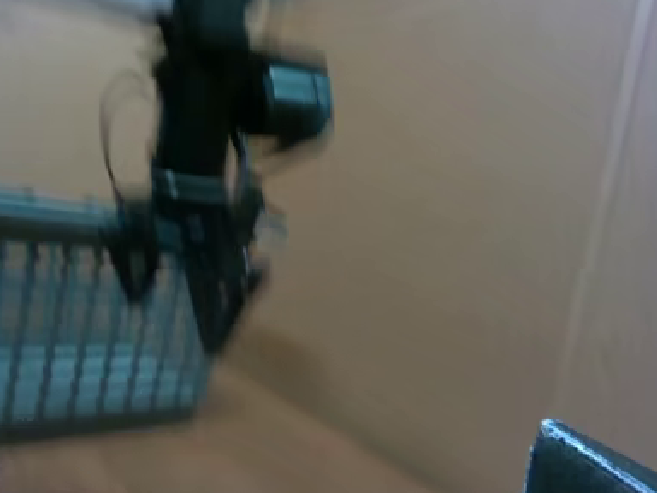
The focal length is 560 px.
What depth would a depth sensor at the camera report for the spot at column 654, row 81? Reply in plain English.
The depth at the spot at column 654, row 81 is 62.6 cm.
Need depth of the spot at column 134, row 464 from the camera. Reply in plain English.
The range from the camera to the spot at column 134, row 464 is 64.8 cm.
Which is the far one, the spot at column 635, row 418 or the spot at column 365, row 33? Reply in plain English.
Of the two, the spot at column 635, row 418 and the spot at column 365, row 33, the farther is the spot at column 365, row 33.
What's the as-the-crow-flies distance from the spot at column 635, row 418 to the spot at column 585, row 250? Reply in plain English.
The straight-line distance between the spot at column 635, row 418 and the spot at column 585, row 250 is 18.2 cm.
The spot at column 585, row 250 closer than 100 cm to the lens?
yes
